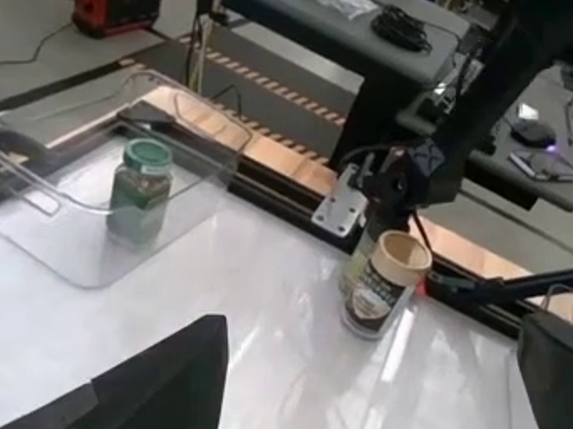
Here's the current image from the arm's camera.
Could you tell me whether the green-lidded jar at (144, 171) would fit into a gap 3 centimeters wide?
No.
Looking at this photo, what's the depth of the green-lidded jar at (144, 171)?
The green-lidded jar at (144, 171) lies at roughly 51.8 centimeters from the camera.
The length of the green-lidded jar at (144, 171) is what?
The overall length of the green-lidded jar at (144, 171) works out to 10.6 centimeters.
